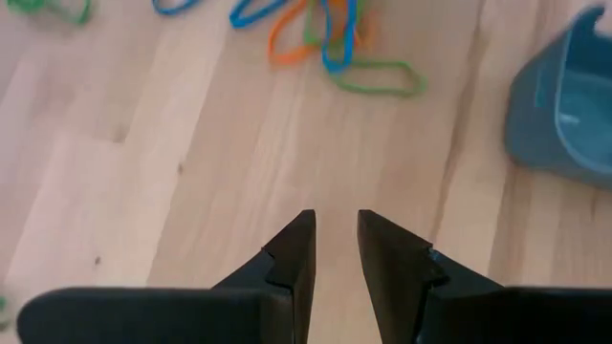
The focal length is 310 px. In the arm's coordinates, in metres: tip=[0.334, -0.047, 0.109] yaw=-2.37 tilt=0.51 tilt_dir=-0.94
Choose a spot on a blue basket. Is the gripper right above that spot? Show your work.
Blue basket: pixel (551, 138)
Where the gripper would land: (310, 227)
Offset right in the image ≈ 0.139 m
Offset up in the image ≈ 0.053 m
Image right, in the arm's axes = (cos(yaw), sin(yaw)) = (cos(-2.37), sin(-2.37)) = (-0.717, -0.697)
Image up, in the arm's axes = (-sin(yaw), cos(yaw)) = (0.697, -0.717)
Move = offset right · image right + offset up · image up = 0.139 · (-0.717, -0.697) + 0.053 · (0.697, -0.717) = (-0.063, -0.135) m
Goal = tip + move = (0.334, -0.047) + (-0.063, -0.135) = (0.271, -0.182) m
Length of the move = √((-0.063)² + (-0.135)²) = 0.149 m
Lined up (within 0.02 m)? 0.149 ≥ 0.02, so no
